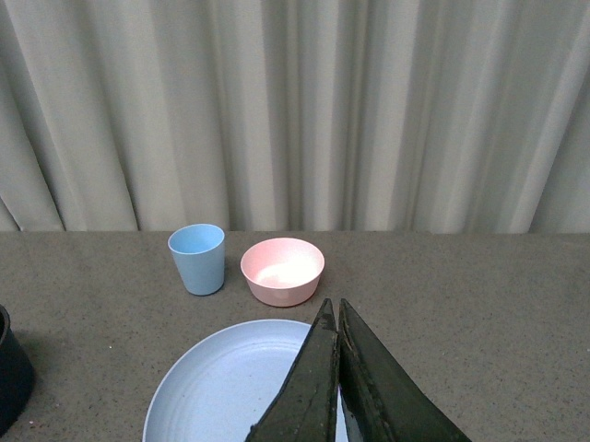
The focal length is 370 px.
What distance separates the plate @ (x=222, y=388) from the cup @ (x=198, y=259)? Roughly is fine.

7 inches

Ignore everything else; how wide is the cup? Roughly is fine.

3 inches

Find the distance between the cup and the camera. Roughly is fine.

19 inches

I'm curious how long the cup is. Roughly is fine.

4 inches

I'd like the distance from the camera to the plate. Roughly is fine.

15 inches

